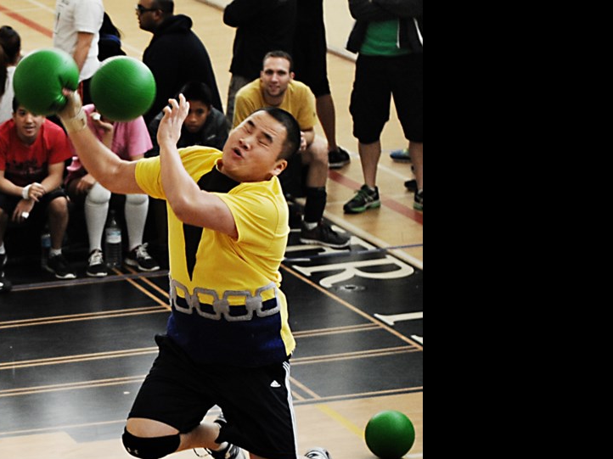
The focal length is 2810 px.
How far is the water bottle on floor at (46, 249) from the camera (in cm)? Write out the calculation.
Edges: (46, 232), (46, 270)
Real size: about 26.8 cm
Size in pixels = 270 - 232 = 38 px
Distance from the camera = focal length * real size / size in pixels = 2810 * 26.8 / 38 = 1981.8 cm
